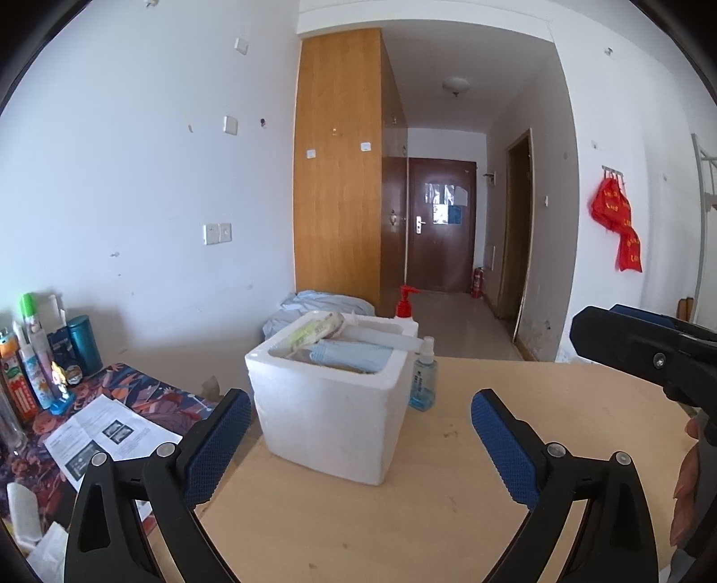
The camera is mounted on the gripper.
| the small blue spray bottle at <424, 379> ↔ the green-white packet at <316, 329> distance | 8 inches |
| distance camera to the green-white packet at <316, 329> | 14 inches |
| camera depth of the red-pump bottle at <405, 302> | 18 inches |
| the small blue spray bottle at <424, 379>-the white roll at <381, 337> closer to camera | The white roll |
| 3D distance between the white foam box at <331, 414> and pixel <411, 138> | 170 inches |
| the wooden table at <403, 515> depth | 10 inches |
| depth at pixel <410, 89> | 87 inches |
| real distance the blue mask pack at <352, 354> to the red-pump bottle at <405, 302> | 7 inches |
